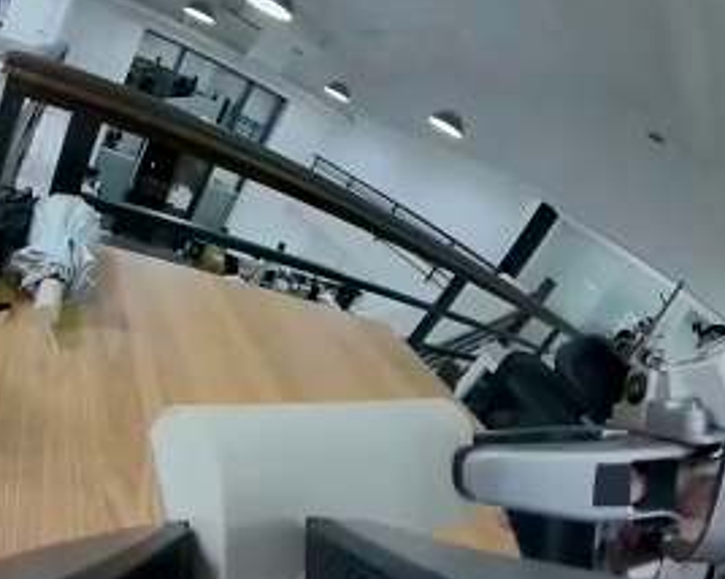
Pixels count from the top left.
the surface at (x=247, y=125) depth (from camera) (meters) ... 6.6
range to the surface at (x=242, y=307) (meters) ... 0.7
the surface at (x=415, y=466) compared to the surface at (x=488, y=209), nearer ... surface at (x=415, y=466)
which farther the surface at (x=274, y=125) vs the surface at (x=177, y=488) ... surface at (x=274, y=125)
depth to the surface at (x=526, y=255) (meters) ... 6.5
